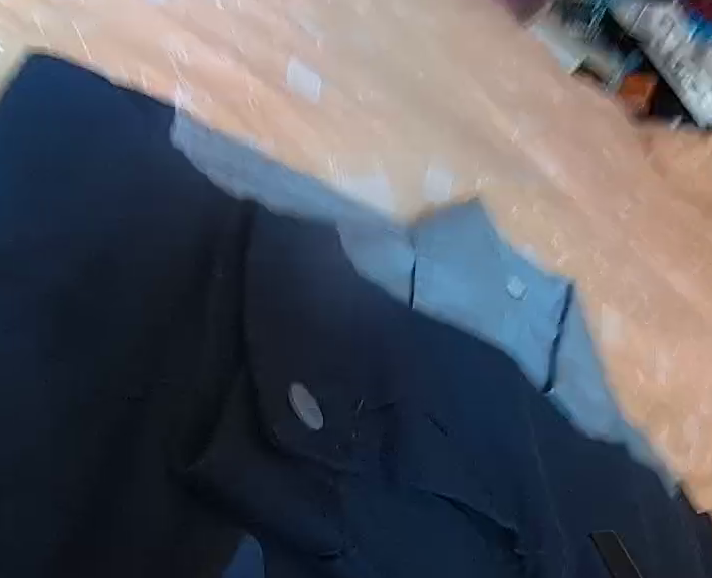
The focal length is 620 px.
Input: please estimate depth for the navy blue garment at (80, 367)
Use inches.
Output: around 6.4 inches
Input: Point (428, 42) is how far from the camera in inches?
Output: around 24.2 inches
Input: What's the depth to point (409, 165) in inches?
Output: around 16.0 inches
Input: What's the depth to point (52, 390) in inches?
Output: around 6.0 inches
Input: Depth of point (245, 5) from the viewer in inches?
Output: around 15.3 inches
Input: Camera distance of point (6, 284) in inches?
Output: around 6.3 inches
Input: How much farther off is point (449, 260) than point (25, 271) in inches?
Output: around 6.4 inches
